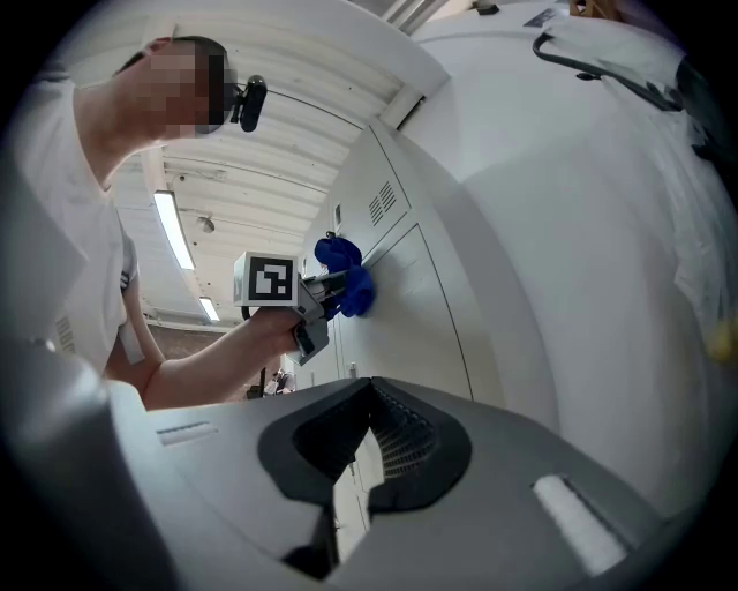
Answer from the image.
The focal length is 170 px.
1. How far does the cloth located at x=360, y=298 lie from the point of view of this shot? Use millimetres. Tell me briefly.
The cloth located at x=360, y=298 lies at roughly 282 millimetres from the camera.
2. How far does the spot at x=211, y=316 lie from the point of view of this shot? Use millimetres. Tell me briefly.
The spot at x=211, y=316 lies at roughly 3132 millimetres from the camera.
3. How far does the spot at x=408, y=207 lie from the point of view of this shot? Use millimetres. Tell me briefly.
The spot at x=408, y=207 lies at roughly 231 millimetres from the camera.
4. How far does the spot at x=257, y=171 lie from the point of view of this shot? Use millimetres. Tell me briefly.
The spot at x=257, y=171 lies at roughly 1248 millimetres from the camera.
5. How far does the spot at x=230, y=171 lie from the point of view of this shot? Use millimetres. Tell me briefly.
The spot at x=230, y=171 lies at roughly 1142 millimetres from the camera.
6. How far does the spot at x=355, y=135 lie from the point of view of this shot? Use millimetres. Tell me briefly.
The spot at x=355, y=135 lies at roughly 1171 millimetres from the camera.
